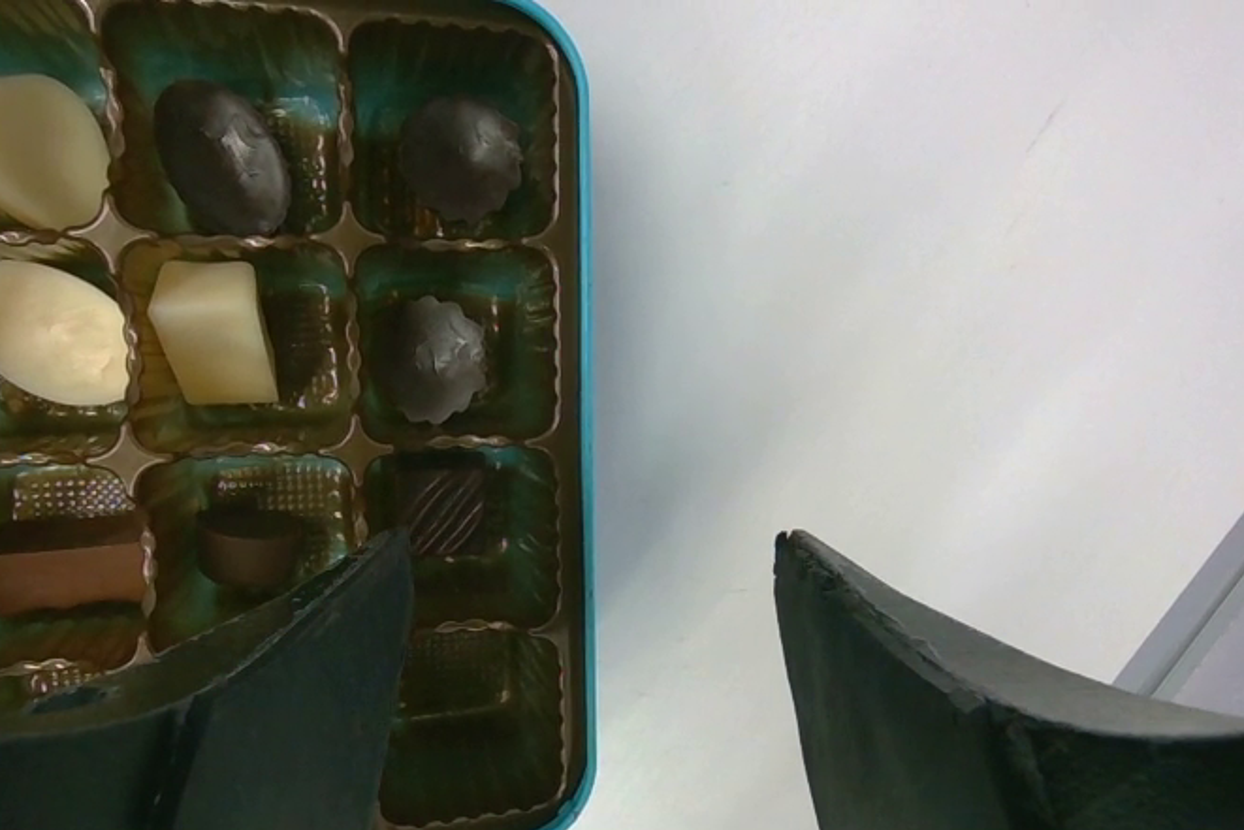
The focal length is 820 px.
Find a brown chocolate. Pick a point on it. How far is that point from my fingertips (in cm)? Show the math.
Where the fingertips would meet: pixel (591, 546), depth ≈ 15.0 cm
Brown chocolate: pixel (57, 563), depth ≈ 17.2 cm
Ahead = object depth - fingertip depth = 17.2 - 15.0 = 2.2 cm
Right of the fingertips ≈ -11.4 cm
Down from the fingertips ≈ 0.6 cm
Total distance = sqrt(ahead^2 + right^2 + down^2) = sqrt(2.2^2 + (-11.4)^2 + 0.6^2) = 11.6 cm
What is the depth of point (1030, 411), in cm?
27.6
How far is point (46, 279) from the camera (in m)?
0.165
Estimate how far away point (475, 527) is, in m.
0.194
